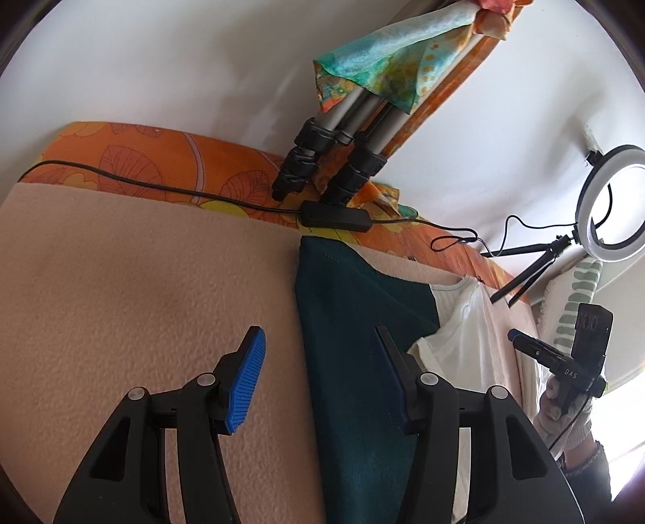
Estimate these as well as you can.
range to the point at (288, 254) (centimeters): 18.2
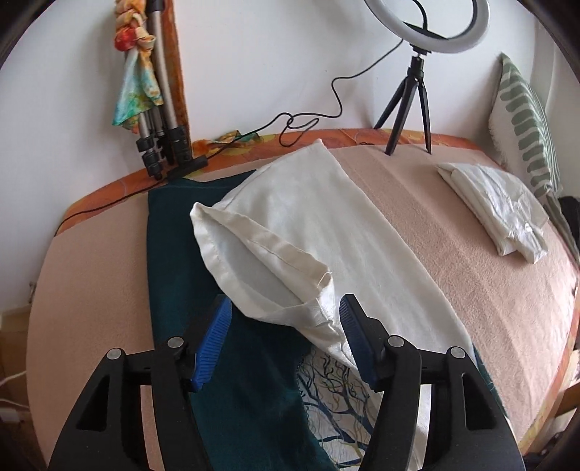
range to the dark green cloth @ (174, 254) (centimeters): 20.5
